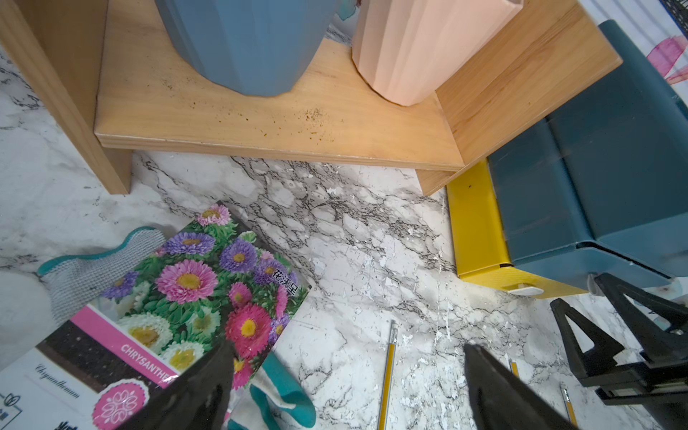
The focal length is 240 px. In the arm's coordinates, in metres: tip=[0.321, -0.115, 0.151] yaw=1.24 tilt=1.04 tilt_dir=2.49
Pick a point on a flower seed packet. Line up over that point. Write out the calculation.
Flower seed packet: at (179, 297)
Spot straight below the gripper: (274, 356)
Offset right in the image ≈ -0.074 m
Offset up in the image ≈ 0.035 m
Image right, in the arm's axes = (cos(yaw), sin(yaw)) = (cos(1.24), sin(1.24)) = (0.325, 0.946)
Image up, in the arm's axes = (-sin(yaw), cos(yaw)) = (-0.946, 0.325)
Move = offset right × image right + offset up × image up = -0.074 × (0.325, 0.946) + 0.035 × (-0.946, 0.325) = (-0.057, -0.059) m
Goal = tip + move = (0.321, -0.115) + (-0.057, -0.059) = (0.264, -0.174) m
Distance to move = √((-0.057)² + (-0.059)²) = 0.082 m
Lined up before moving (within 0.02 m)? 0.082 ≥ 0.02, so no
